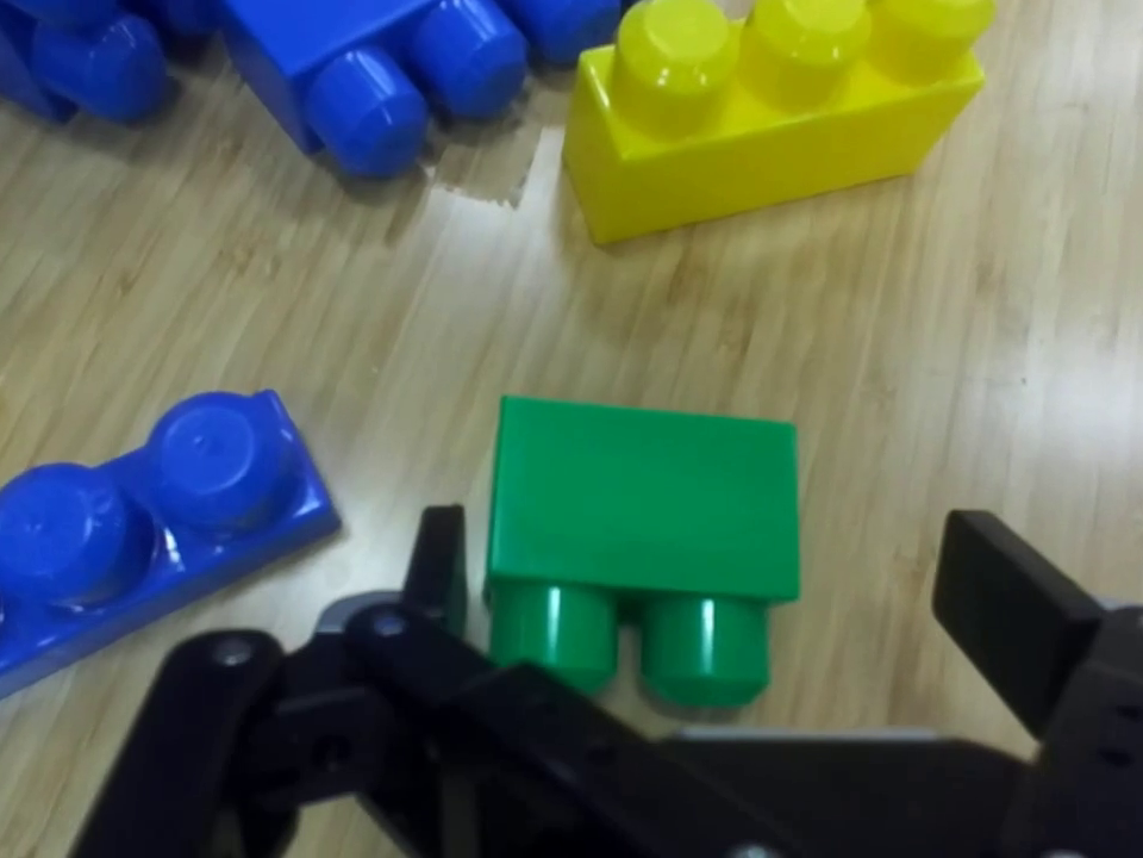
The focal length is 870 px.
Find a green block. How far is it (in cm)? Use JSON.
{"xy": [647, 501], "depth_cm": 17.4}
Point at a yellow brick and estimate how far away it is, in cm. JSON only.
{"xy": [772, 130], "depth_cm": 20.8}
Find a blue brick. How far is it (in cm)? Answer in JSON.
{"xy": [63, 541], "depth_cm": 16.6}
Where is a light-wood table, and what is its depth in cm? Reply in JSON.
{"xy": [1129, 275], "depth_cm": 23.9}
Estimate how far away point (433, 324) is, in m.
0.224
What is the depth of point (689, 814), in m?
0.074
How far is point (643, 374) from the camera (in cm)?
22.3
